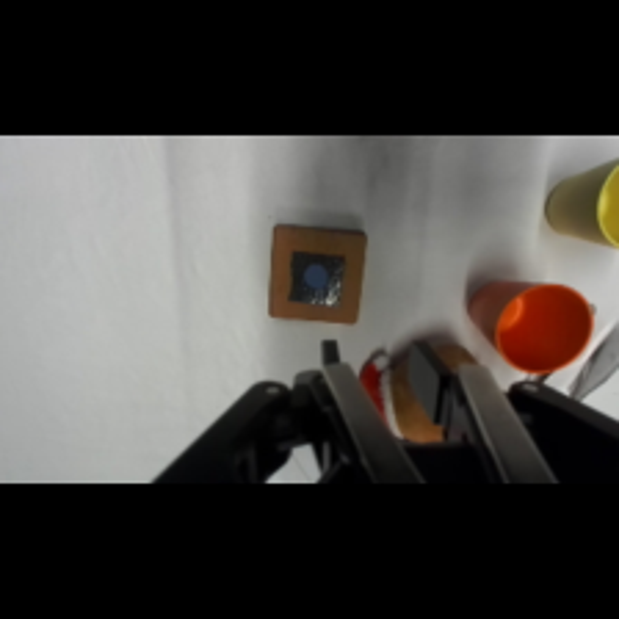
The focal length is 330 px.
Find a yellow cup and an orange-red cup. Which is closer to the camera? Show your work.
Yellow cup: at (584, 208), depth ≈ 27.4 cm
Orange-red cup: at (540, 330), depth ≈ 32.8 cm
Depths: 27.4 < 32.8
Closer to the camera: yellow cup
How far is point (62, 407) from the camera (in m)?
0.397
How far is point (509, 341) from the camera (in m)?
0.344
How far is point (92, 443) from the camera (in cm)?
40.7
